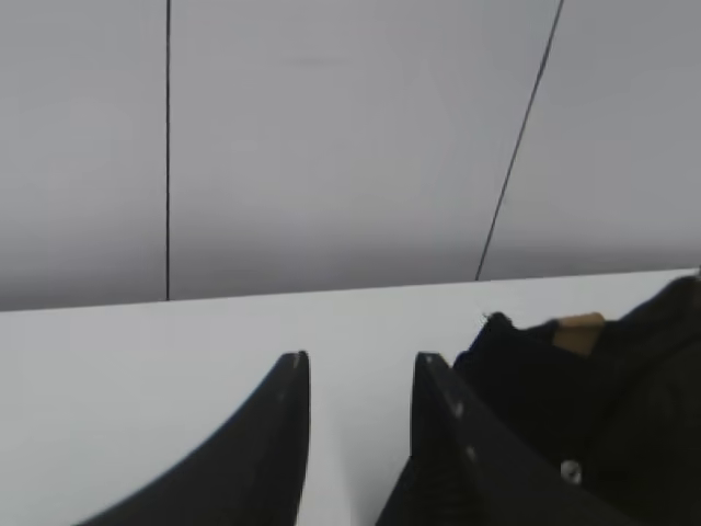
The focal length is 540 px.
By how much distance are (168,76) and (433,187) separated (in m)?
0.326

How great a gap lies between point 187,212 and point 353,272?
22.0cm

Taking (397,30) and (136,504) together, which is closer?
(136,504)

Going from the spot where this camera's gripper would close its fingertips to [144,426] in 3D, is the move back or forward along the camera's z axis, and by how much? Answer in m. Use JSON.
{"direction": "forward", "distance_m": 0.266}

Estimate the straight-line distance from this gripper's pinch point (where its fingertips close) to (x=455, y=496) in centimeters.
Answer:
4.2

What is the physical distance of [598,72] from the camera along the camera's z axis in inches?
25.58

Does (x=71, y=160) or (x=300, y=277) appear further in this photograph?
(x=300, y=277)

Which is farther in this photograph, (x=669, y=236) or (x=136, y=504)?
(x=669, y=236)

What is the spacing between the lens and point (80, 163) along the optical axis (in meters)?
0.524

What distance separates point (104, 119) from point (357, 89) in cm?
25.2

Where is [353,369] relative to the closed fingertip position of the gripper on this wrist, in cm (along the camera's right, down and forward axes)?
(-0.3, 7.4, 35.0)

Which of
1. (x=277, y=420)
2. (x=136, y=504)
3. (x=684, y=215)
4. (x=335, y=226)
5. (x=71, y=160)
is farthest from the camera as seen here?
(x=684, y=215)

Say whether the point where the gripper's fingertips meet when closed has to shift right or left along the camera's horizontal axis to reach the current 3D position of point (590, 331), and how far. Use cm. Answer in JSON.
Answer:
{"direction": "right", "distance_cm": 10.5}

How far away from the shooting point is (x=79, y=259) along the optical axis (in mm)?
570

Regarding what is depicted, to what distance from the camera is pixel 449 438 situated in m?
0.085

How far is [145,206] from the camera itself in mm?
565

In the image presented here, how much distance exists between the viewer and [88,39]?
0.475m

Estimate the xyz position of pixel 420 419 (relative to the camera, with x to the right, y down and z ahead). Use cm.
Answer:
(1.3, 3.5, 10.9)

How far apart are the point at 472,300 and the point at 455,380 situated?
0.506 metres

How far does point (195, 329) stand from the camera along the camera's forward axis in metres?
0.491

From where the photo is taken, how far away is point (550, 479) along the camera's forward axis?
74mm

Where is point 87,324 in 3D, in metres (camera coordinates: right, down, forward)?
(-0.234, 0.068, 0.476)

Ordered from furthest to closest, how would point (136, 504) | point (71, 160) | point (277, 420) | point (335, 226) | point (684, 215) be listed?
point (684, 215)
point (335, 226)
point (71, 160)
point (277, 420)
point (136, 504)

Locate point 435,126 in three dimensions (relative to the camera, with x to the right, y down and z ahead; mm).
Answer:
(95, -141, 625)

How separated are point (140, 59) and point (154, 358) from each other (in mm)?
270

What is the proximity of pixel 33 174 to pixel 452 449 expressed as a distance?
0.548 meters

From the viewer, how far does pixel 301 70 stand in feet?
1.800
